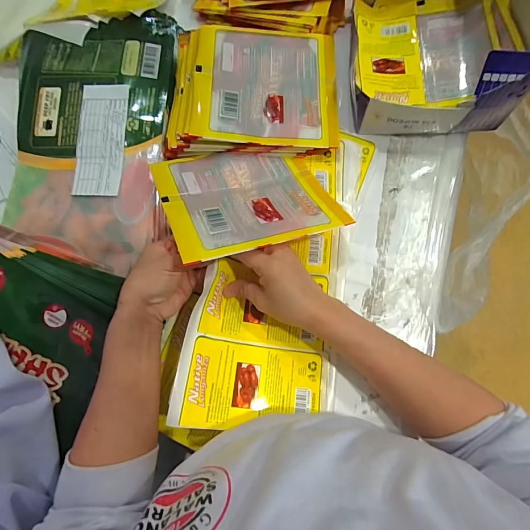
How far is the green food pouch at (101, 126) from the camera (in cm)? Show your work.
Opposite edges: (128, 14), (113, 273)
Actual span: about 31.1 cm
Span in the image = sqrt((128 - 113)^2 + (273 - 14)^2) = 259 px
Focal length: about 340 px
Depth = focal length * actual span / span in the image = 340 * 31.1 / 259 = 40.8 cm
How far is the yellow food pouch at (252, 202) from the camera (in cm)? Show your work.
Opposite edges: (181, 261), (352, 218)
Actual span: about 19.5 cm
Span in the image = sqrt((352 - 181)^2 + (261 - 218)^2) = 176 px
Depth = focal length * actual span / span in the image = 340 * 19.5 / 176 = 37.7 cm
